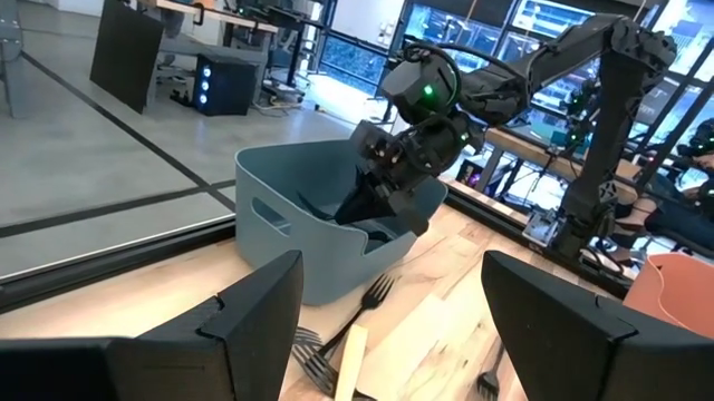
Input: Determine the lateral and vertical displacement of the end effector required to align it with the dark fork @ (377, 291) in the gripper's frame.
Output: 1.0 centimetres right; 19.7 centimetres down.
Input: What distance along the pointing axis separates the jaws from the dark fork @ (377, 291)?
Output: 28.4 centimetres.
